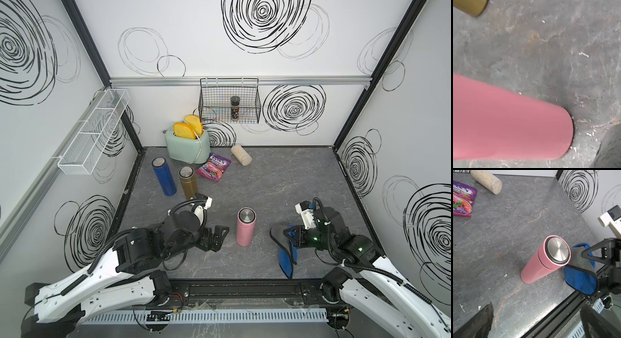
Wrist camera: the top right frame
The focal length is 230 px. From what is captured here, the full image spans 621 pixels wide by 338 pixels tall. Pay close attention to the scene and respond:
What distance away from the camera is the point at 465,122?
0.174 meters

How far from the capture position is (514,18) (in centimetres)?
39.9

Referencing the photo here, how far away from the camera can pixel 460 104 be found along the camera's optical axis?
173 millimetres

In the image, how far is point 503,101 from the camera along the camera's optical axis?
206mm

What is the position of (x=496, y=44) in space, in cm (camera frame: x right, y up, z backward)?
(-6.3, 5.8, -41.7)

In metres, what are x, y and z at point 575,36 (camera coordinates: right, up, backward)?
(0.051, 0.055, -0.306)

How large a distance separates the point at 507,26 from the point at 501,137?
0.244 meters

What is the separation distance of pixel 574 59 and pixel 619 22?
0.067m

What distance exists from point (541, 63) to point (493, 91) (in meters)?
0.140

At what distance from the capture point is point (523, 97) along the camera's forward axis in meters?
0.239

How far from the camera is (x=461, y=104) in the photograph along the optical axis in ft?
0.568

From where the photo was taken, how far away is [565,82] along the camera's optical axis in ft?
0.984

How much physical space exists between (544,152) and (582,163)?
0.048 metres

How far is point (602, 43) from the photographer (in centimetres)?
27.6

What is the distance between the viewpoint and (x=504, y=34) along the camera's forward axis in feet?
1.337

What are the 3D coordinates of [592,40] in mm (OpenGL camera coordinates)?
(69, 48, -287)
